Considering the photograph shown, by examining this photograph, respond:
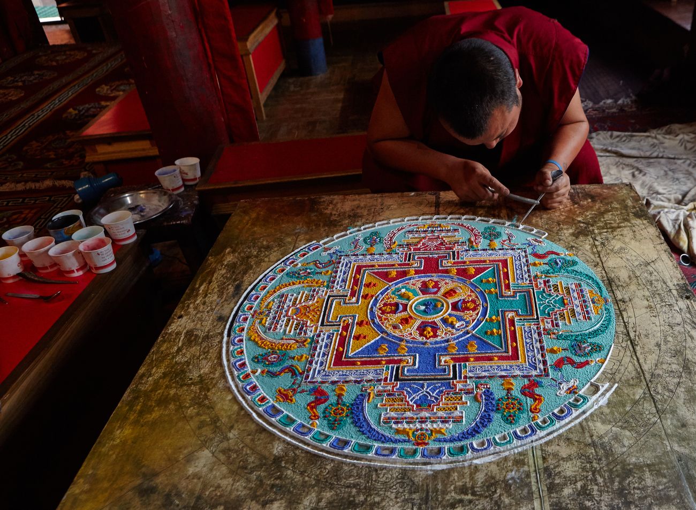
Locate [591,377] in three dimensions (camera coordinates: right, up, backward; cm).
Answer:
(48, -24, -110)

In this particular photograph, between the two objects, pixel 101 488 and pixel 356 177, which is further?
pixel 356 177

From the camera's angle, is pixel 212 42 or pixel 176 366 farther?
pixel 212 42

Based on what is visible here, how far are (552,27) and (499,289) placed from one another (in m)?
1.02

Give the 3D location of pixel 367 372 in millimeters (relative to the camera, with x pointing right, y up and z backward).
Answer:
(42, -252, -1193)

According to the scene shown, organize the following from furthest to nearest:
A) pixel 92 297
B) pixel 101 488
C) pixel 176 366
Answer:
pixel 92 297
pixel 176 366
pixel 101 488

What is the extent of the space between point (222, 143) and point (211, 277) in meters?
1.60

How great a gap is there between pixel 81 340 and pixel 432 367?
1.15m

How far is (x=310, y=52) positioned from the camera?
5.82 meters

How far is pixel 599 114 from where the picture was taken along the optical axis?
4.02m

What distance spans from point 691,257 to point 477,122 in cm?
147

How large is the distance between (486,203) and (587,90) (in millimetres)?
3346

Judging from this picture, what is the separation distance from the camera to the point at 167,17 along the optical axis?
8.42ft

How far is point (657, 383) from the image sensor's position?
1.07 meters

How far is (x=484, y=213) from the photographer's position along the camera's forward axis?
174 centimetres

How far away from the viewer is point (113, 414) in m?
1.17

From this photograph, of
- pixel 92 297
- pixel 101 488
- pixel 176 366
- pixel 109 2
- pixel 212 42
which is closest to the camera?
pixel 101 488

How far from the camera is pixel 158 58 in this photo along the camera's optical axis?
8.59 feet

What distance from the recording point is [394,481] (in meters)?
0.96

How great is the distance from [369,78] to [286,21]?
260 cm

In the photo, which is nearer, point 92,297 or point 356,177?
point 92,297

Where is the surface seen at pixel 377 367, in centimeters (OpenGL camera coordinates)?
(6, -24, -120)

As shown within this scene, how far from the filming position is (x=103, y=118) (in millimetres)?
3648
